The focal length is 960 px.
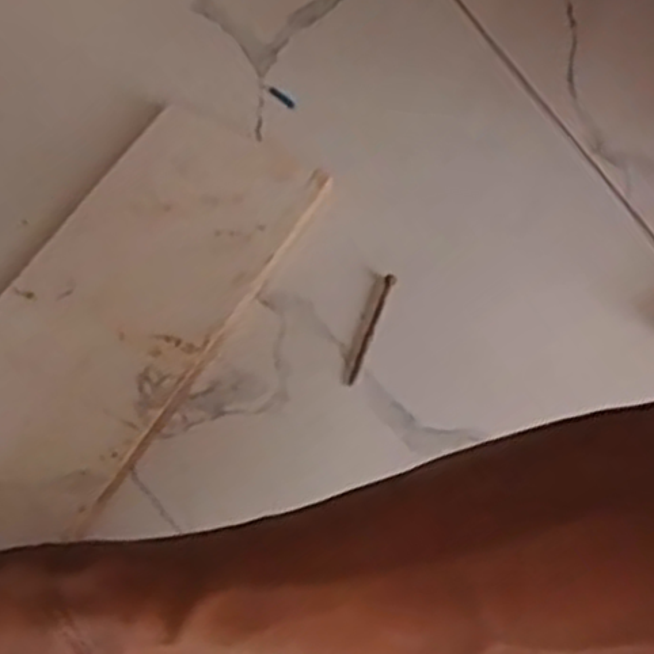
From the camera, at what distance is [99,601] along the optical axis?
0.938ft

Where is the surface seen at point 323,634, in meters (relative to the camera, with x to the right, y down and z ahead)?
(-0.001, 0.086, 0.261)

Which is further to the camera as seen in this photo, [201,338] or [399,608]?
[201,338]

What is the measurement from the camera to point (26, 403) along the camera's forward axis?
374 mm

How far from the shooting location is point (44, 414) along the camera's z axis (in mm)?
372

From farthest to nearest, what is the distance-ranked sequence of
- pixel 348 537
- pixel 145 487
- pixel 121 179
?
pixel 121 179 → pixel 145 487 → pixel 348 537

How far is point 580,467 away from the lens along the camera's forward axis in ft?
0.796

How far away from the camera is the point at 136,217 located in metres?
0.421

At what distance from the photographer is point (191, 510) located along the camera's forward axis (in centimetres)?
36.6

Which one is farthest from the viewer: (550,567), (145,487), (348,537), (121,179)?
(121,179)

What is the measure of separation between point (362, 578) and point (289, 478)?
0.394ft

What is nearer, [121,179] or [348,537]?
[348,537]

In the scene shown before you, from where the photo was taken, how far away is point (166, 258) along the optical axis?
40.9cm

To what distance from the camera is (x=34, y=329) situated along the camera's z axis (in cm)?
39.1

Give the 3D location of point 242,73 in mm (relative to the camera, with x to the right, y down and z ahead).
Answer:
(-42, -124, 478)

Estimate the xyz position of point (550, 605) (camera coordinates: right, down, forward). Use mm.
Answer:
(54, 68, 230)

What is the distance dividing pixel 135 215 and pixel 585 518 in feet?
0.848

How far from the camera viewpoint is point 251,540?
0.948 feet

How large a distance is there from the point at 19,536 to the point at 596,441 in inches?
8.35

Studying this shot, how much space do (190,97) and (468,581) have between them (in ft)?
0.988

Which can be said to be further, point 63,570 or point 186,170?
point 186,170
